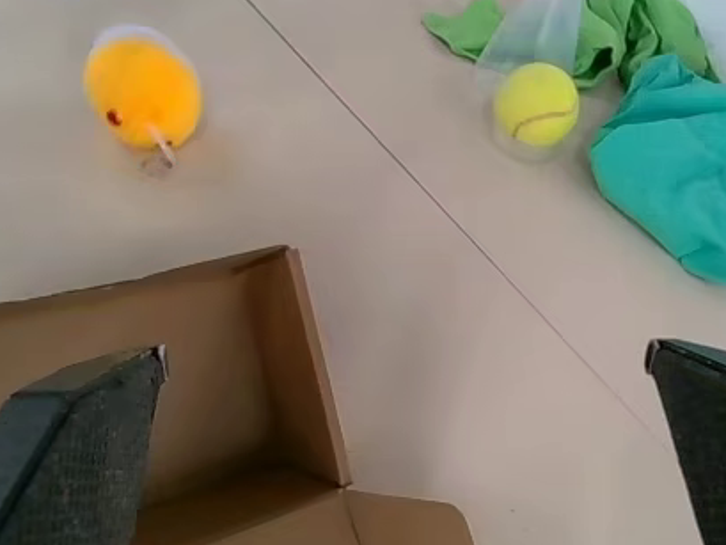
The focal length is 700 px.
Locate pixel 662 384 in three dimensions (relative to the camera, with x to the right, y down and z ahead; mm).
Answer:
(43, 16, 99)

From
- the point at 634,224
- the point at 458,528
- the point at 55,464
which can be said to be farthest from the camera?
the point at 634,224

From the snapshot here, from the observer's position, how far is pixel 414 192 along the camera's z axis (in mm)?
476

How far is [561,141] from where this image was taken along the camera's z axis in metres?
0.559

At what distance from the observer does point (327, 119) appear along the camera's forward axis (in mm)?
523

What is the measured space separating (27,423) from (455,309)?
0.340 meters

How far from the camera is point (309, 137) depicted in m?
0.501

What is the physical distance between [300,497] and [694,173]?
390 millimetres

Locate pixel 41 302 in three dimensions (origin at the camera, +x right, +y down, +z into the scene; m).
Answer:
(-0.120, 0.011, 0.263)

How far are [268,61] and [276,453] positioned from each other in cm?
36.7

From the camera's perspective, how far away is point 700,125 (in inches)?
20.52

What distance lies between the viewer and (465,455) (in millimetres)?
326

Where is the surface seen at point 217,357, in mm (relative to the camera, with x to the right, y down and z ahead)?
(-60, 35, 287)

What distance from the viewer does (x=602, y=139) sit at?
518mm

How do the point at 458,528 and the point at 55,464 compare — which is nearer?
the point at 55,464

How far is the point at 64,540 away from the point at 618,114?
1.848ft

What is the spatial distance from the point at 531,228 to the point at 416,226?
3.23 inches

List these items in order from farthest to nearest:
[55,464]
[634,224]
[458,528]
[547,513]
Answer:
[634,224] → [547,513] → [458,528] → [55,464]

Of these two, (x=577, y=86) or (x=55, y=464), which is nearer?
(x=55, y=464)

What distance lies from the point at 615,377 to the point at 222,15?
44.3cm

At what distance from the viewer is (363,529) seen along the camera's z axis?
0.794ft

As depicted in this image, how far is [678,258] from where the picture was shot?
47.0cm
